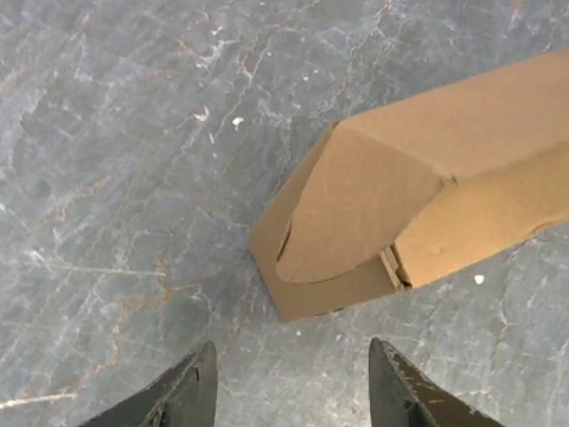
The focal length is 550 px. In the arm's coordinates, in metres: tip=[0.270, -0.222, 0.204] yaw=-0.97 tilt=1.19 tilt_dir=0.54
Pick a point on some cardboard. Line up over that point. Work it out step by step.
Cardboard: at (425, 184)
Going straight down, the gripper lands at: (247, 415)
Gap right in the image ≈ 0.035 m
Gap up in the image ≈ 0.045 m
Image right, in the arm's axes = (cos(yaw), sin(yaw)) = (cos(-0.97), sin(-0.97)) = (0.565, -0.825)
Image up, in the arm's axes = (-sin(yaw), cos(yaw)) = (0.825, 0.565)
Move = gap right · image right + gap up · image up = 0.035 · (0.565, -0.825) + 0.045 · (0.825, 0.565) = (0.057, -0.003) m
Target = tip + move = (0.270, -0.222) + (0.057, -0.003) = (0.327, -0.225) m
Length of the move = √(0.057² + (-0.003)²) = 0.057 m
Lined up to begin with (within 0.02 m)? 0.057 ≥ 0.02, so no
